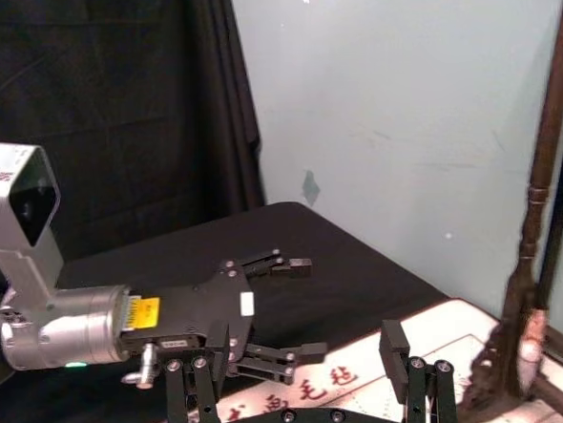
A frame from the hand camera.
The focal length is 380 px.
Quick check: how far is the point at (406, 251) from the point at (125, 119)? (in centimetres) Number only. 60.8
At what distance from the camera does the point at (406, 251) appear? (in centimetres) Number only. 52.0
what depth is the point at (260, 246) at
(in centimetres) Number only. 63.6
